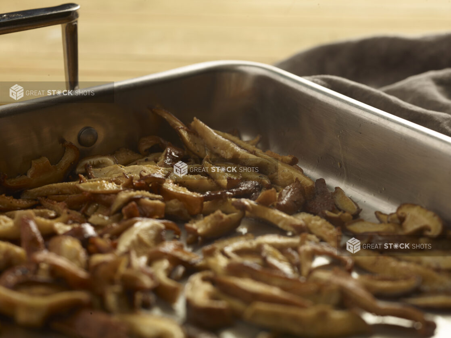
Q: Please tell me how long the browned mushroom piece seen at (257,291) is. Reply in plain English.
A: 50 mm.
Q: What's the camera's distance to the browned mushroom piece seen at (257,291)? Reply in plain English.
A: The camera is 364 mm from the browned mushroom piece seen at (257,291).
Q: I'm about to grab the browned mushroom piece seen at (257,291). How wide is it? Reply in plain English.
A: Around 10 mm, I'd say.
